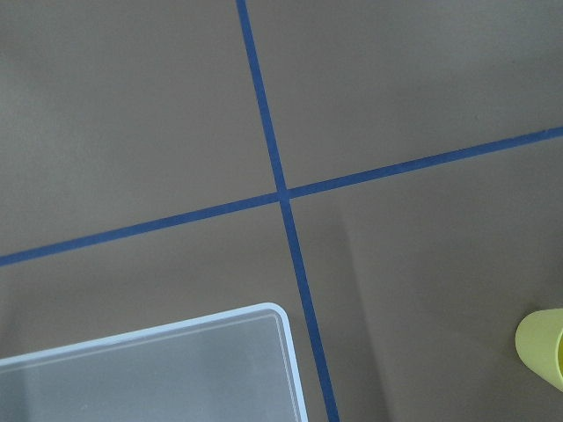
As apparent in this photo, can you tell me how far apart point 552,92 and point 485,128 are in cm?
7.9

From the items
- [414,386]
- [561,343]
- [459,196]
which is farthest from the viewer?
[459,196]

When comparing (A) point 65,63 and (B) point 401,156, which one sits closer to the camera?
(B) point 401,156

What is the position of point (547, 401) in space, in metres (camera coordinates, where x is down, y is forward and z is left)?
(0.172, 0.370, -0.242)

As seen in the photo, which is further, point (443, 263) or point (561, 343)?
point (443, 263)

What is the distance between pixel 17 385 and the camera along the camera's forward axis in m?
0.395

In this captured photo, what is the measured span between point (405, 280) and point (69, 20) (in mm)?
455

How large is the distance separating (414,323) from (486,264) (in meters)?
0.090

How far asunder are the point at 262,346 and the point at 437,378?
165 mm

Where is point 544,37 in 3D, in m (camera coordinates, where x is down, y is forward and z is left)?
(-0.182, 0.420, -0.271)

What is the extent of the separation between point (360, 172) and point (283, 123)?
9.3 centimetres

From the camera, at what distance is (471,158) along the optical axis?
1.334 feet

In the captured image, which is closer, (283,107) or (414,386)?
(414,386)

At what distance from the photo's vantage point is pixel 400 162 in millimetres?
410

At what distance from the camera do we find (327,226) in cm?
40.4

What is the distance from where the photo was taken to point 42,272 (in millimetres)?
412

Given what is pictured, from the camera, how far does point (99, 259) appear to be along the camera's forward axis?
411 mm

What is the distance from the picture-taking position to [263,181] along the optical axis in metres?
0.414

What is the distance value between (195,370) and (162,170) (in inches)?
7.92

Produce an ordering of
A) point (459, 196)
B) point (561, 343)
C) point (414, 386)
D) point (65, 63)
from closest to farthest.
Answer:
1. point (561, 343)
2. point (414, 386)
3. point (459, 196)
4. point (65, 63)

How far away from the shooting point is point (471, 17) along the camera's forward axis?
42.8 centimetres

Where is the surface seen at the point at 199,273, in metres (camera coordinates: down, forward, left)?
(0.060, 0.404, 0.082)

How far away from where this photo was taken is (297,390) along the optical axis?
1.234ft
